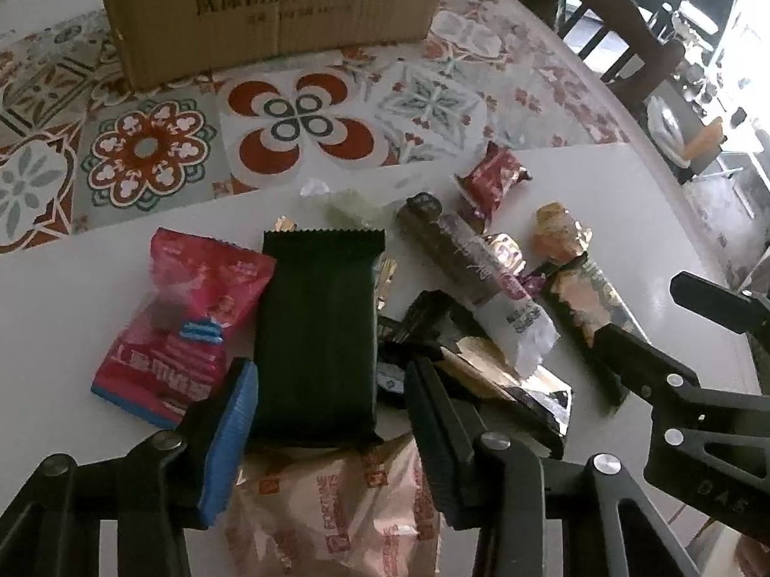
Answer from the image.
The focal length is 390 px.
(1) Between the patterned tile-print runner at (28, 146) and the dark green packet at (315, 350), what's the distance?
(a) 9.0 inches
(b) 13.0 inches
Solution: (a)
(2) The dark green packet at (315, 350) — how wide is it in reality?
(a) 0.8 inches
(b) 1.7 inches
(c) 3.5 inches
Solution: (b)
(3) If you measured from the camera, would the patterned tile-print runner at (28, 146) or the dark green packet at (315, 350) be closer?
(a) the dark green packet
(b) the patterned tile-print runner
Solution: (a)
